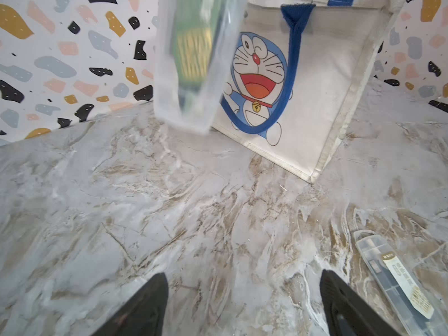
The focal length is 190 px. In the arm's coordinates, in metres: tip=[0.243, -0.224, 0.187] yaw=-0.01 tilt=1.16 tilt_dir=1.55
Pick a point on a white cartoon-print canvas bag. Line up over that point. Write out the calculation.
White cartoon-print canvas bag: pixel (315, 87)
Where the gripper would land: (243, 318)
Gap right in the picture ≈ 0.092 m
Gap up in the picture ≈ 0.220 m
Picture right, in the arm's axes = (cos(yaw), sin(yaw)) = (cos(-0.01), sin(-0.01)) = (1.000, -0.010)
Picture up, in the arm's axes = (-sin(yaw), cos(yaw)) = (0.010, 1.000)
Move = gap right · picture right + gap up · picture up = 0.092 · (1.000, -0.010) + 0.220 · (0.010, 1.000) = (0.094, 0.219) m
Goal = tip + move = (0.243, -0.224) + (0.094, 0.219) = (0.337, -0.005) m
Length of the move = √(0.094² + 0.219²) = 0.238 m
Already lined up (within 0.02 m)? 0.238 ≥ 0.02, so no
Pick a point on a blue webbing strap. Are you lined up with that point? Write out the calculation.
Blue webbing strap: pixel (294, 58)
Where the gripper would land: (243, 318)
Gap right in the picture ≈ 0.057 m
Gap up in the picture ≈ 0.220 m
Picture right, in the arm's axes = (cos(yaw), sin(yaw)) = (cos(-0.01), sin(-0.01)) = (1.000, -0.010)
Picture up, in the arm's axes = (-sin(yaw), cos(yaw)) = (0.010, 1.000)
Move = gap right · picture right + gap up · picture up = 0.057 · (1.000, -0.010) + 0.220 · (0.010, 1.000) = (0.059, 0.219) m
Goal = tip + move = (0.243, -0.224) + (0.059, 0.219) = (0.302, -0.005) m
Length of the move = √(0.059² + 0.219²) = 0.227 m
Lined up (within 0.02 m)? 0.227 ≥ 0.02, so no
